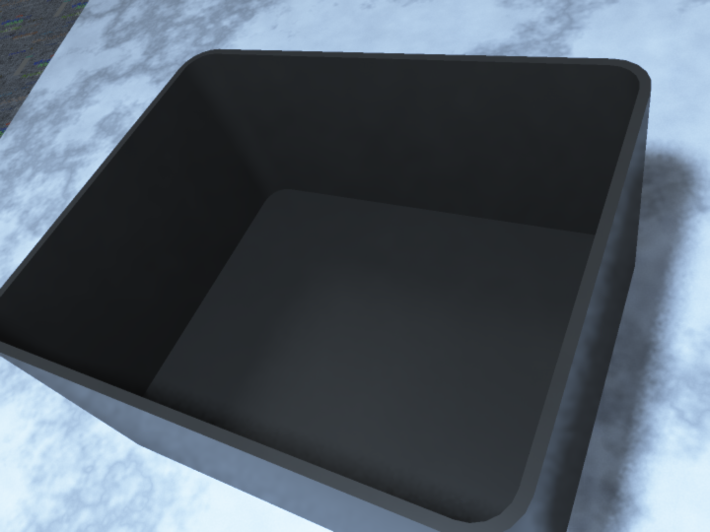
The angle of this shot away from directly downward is 40°.
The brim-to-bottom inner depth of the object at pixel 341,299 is 12.0 centimeters.
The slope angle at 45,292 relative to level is 90°.
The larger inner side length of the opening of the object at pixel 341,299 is 25.0 centimeters.
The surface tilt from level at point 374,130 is 90°.
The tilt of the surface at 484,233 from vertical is 90°.
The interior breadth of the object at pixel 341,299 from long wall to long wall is 19.9 centimeters.
